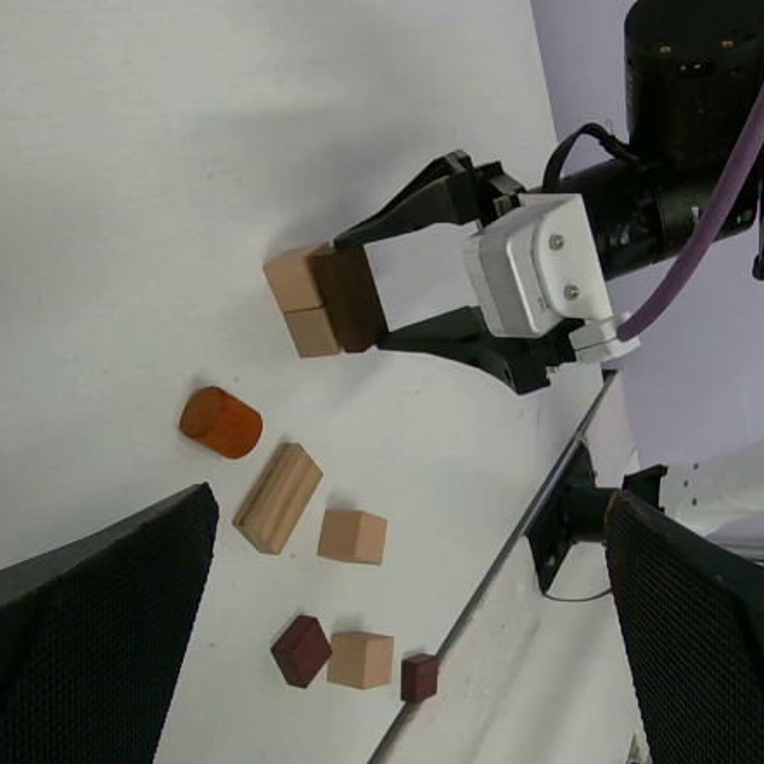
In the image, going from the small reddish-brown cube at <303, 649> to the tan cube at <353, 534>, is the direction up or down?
up
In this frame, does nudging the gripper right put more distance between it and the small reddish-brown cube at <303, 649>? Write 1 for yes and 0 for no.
1
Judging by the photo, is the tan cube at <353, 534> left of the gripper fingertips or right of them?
left
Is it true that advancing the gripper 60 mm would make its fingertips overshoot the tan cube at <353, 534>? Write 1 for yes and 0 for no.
0
